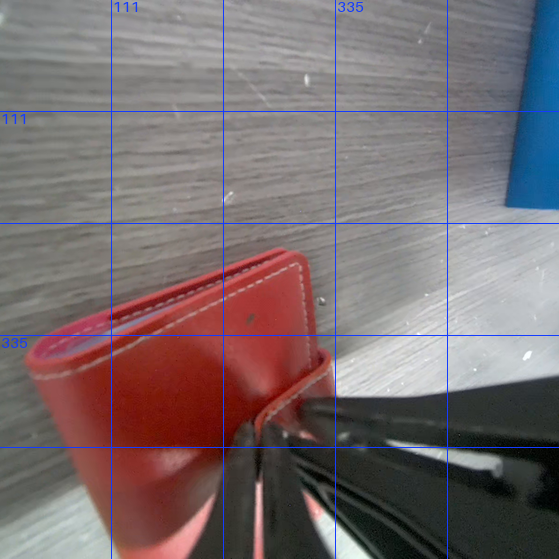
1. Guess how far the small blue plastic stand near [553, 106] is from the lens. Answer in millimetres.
147
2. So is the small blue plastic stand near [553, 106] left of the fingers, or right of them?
right
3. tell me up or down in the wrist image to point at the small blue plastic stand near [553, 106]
up
